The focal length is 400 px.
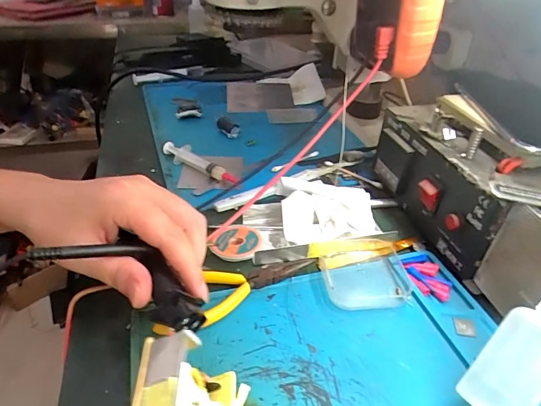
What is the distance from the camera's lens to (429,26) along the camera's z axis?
288 mm

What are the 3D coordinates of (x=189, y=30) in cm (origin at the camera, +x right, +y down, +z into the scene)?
(-18.1, -38.6, 88.3)

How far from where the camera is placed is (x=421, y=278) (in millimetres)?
313

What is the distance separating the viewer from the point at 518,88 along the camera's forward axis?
51.5 cm

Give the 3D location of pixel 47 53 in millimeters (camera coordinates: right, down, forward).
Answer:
(-674, -451, 1197)

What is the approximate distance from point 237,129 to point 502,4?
16.79 inches

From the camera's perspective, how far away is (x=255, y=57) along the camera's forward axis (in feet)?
2.385

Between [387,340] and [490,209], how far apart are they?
11.5 centimetres

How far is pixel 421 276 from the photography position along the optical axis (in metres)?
0.315

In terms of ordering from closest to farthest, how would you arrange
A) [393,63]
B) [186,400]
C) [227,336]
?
1. [186,400]
2. [227,336]
3. [393,63]

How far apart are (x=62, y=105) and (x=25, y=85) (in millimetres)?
193

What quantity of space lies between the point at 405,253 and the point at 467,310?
0.067 meters

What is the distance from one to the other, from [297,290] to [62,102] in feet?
3.170

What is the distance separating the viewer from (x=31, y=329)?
114.1 cm

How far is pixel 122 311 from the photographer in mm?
281

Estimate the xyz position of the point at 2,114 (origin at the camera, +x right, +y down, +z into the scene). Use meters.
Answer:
(-0.712, -0.236, 1.049)

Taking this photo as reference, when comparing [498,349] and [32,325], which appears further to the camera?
[32,325]

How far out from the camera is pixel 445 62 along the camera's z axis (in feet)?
2.178

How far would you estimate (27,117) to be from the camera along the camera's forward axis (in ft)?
3.386

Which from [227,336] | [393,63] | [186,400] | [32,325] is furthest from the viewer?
[32,325]

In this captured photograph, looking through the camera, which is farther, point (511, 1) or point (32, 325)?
point (32, 325)

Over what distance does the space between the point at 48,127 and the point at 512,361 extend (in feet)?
3.475

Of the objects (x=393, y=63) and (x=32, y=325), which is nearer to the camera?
(x=393, y=63)
